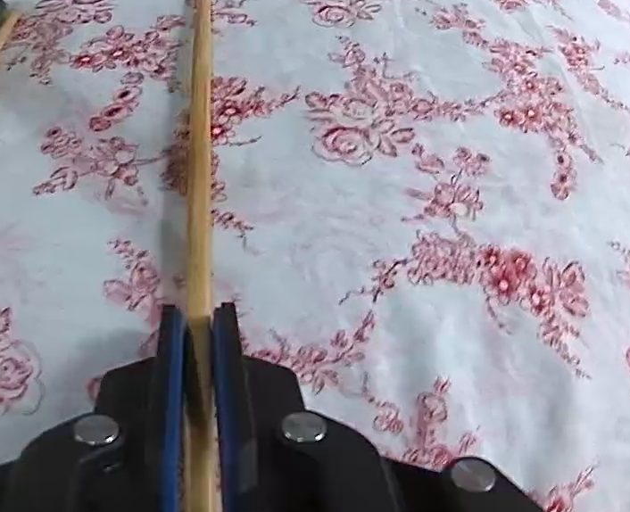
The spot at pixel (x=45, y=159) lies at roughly 0.150 metres from the camera.
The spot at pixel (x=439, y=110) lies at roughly 0.194 metres from the camera.
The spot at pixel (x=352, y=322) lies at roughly 0.139 metres from the camera.
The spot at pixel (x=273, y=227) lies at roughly 0.152 metres from the camera.
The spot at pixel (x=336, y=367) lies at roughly 0.132 metres from the camera.
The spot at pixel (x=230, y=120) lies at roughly 0.172 metres from the camera.
